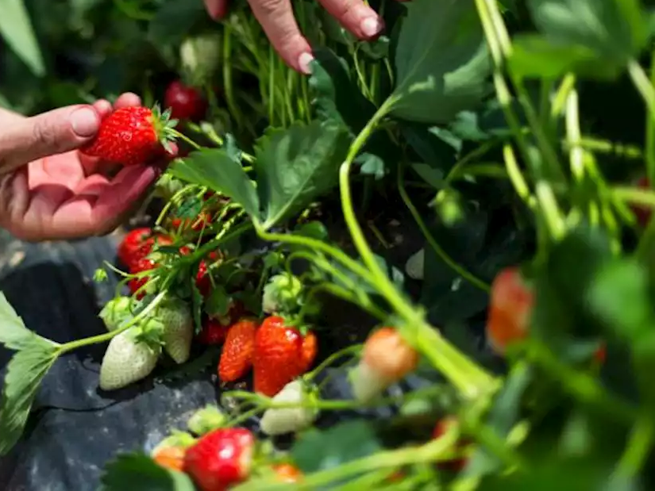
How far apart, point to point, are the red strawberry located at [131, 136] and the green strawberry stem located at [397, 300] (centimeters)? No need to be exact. roughly 23 cm
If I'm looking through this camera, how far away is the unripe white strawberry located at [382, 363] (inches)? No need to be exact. roughly 26 in
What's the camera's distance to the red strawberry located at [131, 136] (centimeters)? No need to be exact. roughly 85 cm
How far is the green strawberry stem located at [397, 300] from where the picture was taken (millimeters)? roughly 668 mm
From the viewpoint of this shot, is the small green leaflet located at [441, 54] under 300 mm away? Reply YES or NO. NO
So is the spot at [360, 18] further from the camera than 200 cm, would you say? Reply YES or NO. NO
